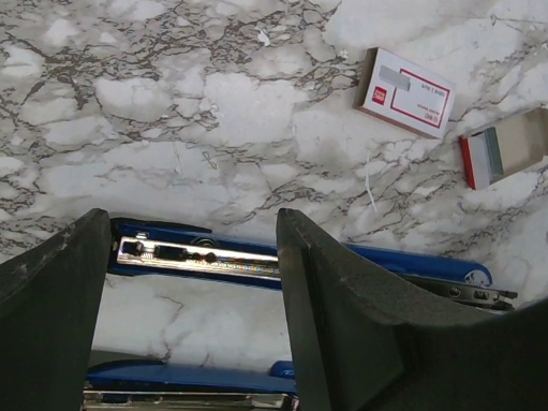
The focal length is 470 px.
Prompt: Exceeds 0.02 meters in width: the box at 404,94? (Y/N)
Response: Y.

